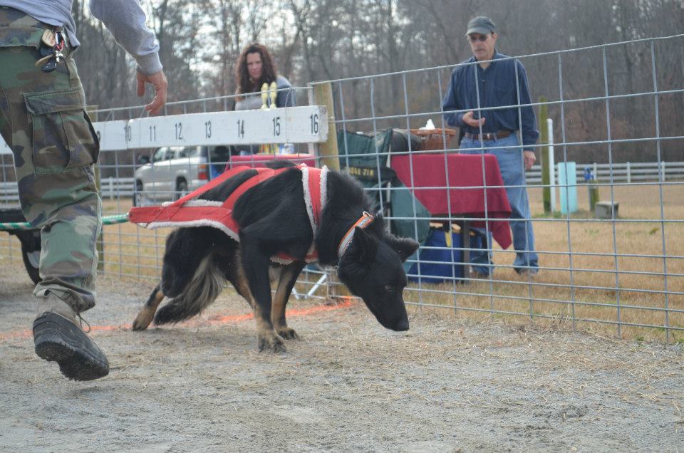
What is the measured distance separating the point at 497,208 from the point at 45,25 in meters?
3.88

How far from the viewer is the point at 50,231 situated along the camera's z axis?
252 centimetres

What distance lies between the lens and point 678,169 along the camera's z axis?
4879 millimetres

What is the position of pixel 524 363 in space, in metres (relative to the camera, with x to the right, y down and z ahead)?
(0.82, 0.62, 3.35)

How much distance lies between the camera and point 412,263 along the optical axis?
570cm

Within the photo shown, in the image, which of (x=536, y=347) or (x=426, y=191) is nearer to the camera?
(x=536, y=347)

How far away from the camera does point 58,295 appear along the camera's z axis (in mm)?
2482

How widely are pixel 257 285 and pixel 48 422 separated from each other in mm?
1497

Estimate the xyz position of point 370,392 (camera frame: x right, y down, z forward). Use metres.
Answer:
(0.11, 0.65, 2.88)

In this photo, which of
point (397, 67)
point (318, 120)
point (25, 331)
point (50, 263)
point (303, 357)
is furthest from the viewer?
point (397, 67)

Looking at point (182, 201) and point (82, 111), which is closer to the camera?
point (82, 111)

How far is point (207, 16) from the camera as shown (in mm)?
20781

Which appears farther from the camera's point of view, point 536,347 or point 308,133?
point 308,133

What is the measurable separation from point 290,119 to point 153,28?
16067 mm

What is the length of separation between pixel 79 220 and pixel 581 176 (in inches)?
337

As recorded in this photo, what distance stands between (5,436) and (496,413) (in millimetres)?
1598

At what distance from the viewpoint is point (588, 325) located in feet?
13.5

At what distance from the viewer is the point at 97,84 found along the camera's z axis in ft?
65.9

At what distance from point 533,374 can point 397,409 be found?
80cm

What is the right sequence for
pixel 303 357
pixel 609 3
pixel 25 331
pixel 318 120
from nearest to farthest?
pixel 303 357 < pixel 25 331 < pixel 318 120 < pixel 609 3

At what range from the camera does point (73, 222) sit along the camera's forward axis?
2.53m

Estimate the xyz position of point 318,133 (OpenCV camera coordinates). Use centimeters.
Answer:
(-16, -65, 520)

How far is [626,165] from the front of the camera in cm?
554
